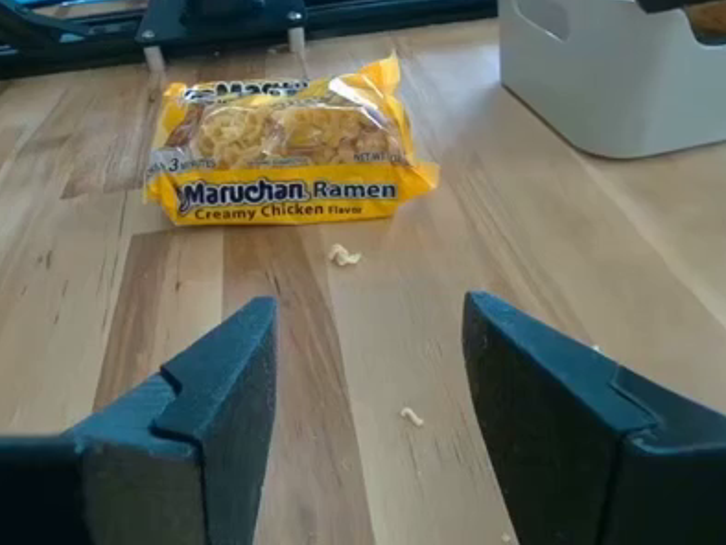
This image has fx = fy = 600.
**Question:** Is the Creamy Chicken packet near (293, 159) left or right of the robot hand?
**Answer:** Left

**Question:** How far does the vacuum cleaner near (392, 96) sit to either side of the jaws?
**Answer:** The camera can't see the vacuum cleaner from here.

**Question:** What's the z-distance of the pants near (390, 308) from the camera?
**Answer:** I don't see any pants in this image.

